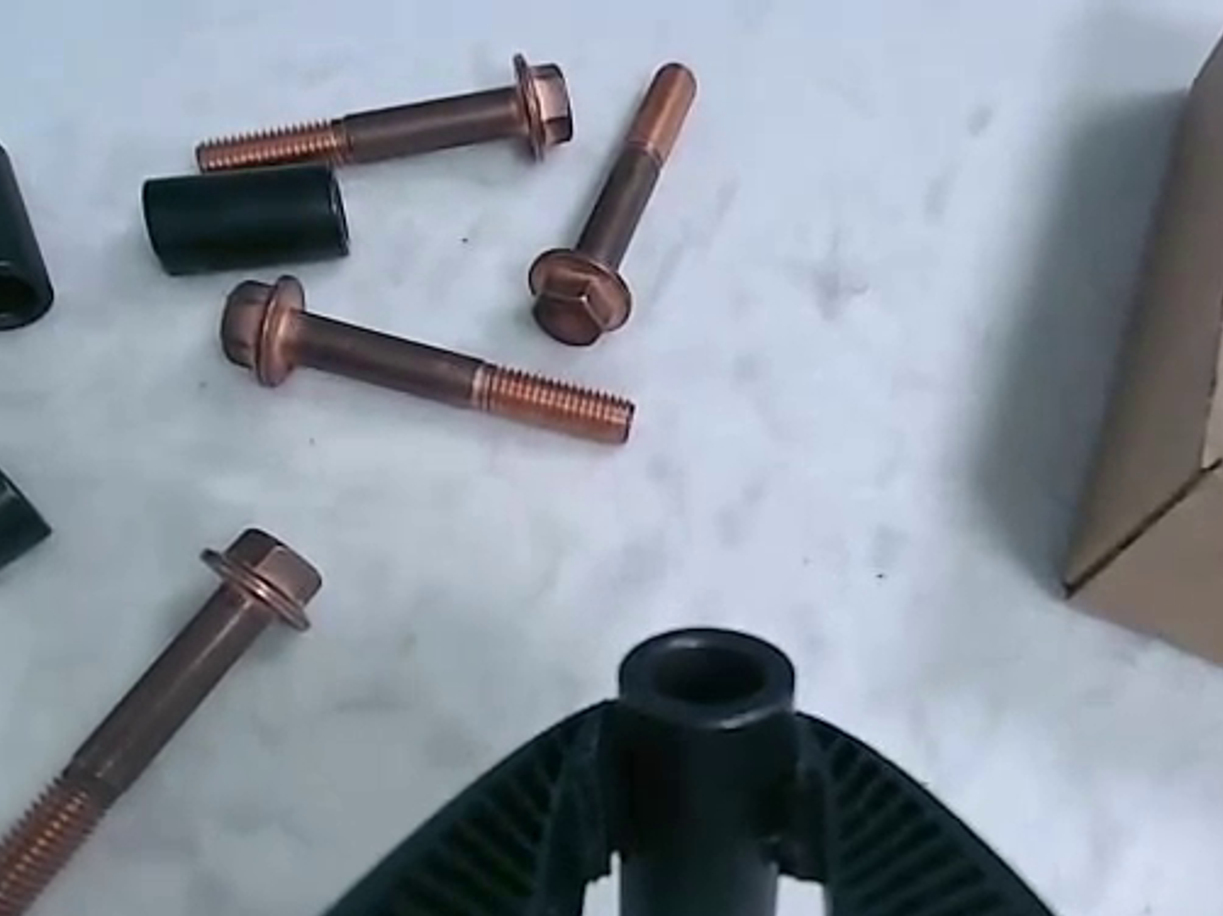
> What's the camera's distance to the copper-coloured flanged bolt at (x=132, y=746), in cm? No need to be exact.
17 centimetres
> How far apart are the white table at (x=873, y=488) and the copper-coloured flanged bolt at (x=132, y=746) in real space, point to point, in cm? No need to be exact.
13 centimetres
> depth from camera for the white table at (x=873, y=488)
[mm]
207 millimetres
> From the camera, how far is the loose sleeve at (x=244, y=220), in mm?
198 millimetres
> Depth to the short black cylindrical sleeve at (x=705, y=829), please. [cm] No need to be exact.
12 centimetres
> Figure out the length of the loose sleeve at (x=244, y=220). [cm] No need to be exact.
3 centimetres
